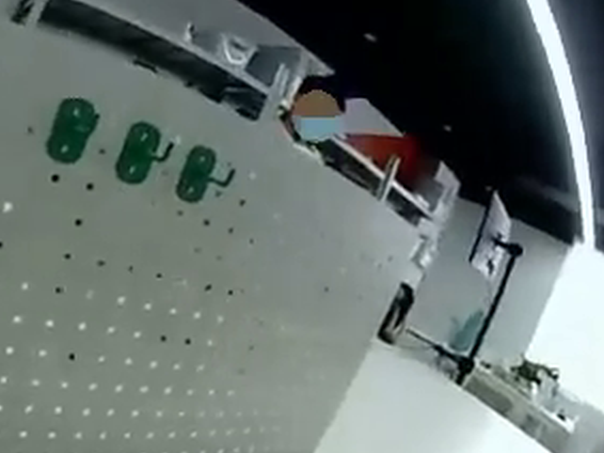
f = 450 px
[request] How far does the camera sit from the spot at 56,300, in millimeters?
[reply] 281
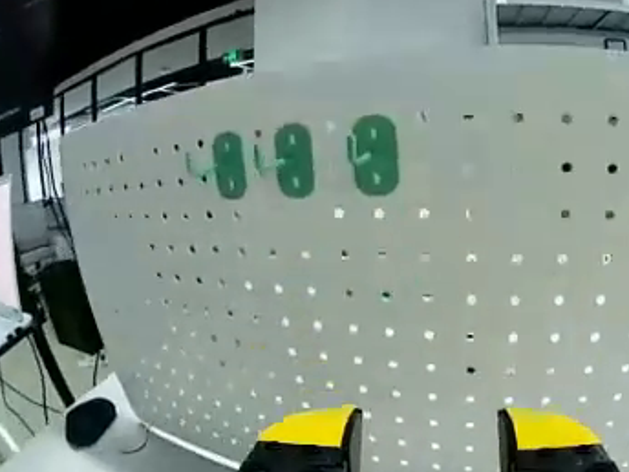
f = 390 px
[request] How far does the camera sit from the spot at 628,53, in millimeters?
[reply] 130
